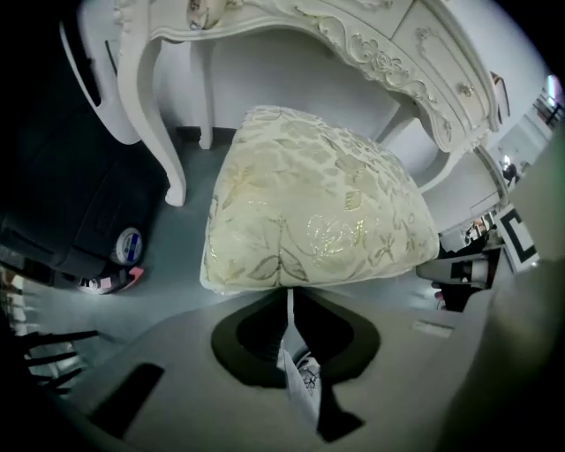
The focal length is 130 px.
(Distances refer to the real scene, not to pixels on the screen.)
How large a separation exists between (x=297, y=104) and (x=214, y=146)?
1.799 feet

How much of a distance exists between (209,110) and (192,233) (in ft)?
2.014

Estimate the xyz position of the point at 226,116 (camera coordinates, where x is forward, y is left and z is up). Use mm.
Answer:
(567, 315, 577)

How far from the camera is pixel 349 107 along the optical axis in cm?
50.1

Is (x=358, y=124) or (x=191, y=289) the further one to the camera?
(x=358, y=124)

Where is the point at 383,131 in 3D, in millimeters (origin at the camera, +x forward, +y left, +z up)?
(547, -540, 510)

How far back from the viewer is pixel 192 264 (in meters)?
0.437

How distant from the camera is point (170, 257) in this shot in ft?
1.376

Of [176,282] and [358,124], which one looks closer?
[176,282]

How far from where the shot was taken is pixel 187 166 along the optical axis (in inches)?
23.88

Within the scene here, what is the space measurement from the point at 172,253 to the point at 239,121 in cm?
72.8

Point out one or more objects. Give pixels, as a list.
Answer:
- upholstered stool (309, 212)

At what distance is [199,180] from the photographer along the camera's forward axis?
0.595 meters

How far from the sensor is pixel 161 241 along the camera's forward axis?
16.73 inches

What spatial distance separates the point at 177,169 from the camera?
365 millimetres

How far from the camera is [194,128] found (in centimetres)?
59.5

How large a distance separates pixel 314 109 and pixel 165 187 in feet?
2.713
